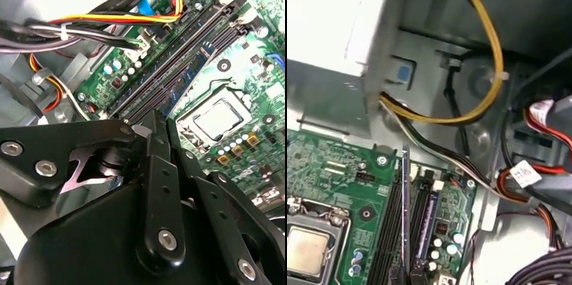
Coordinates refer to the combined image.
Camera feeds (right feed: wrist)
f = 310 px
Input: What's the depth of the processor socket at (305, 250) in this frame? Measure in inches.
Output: around 8.6 in
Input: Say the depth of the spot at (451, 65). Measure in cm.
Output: around 27.0 cm
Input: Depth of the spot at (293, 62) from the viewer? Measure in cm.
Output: around 10.5 cm
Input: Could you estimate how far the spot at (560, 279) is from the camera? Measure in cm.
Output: around 19.4 cm
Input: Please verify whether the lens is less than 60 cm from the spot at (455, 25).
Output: yes
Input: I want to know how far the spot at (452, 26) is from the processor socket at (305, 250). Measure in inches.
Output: around 8.1 in
